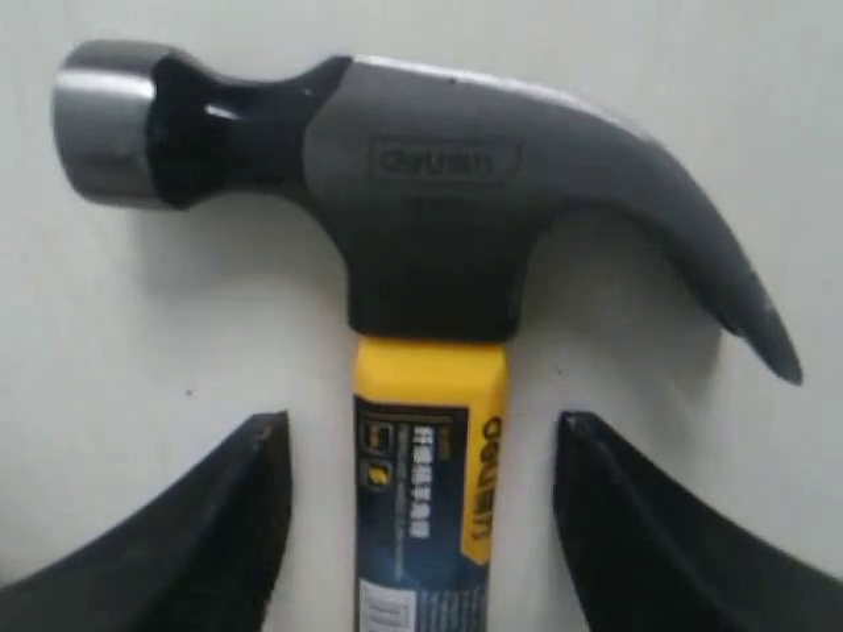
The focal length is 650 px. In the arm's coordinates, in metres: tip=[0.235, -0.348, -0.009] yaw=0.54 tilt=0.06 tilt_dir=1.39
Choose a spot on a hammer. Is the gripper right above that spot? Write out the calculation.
Hammer: at (435, 171)
Going straight down, the gripper lands at: (428, 459)
Offset right in the image ~ 0.000 m
Offset up in the image ~ 0.055 m
Image right, in the arm's axes = (cos(yaw), sin(yaw)) = (cos(0.54), sin(0.54)) = (0.858, 0.514)
Image up, in the arm's axes = (-sin(yaw), cos(yaw)) = (-0.514, 0.858)
Move = offset right * image right + offset up * image up = 0.000 * (0.858, 0.514) + 0.055 * (-0.514, 0.858) = (-0.028, 0.047) m
New position = tip + move = (0.235, -0.348) + (-0.028, 0.047) = (0.207, -0.301) m
Length of the move = sqrt((-0.028)**2 + 0.047**2) = 0.055 m
Lined up (within 0.02 m)? 0.055 >= 0.02, so no
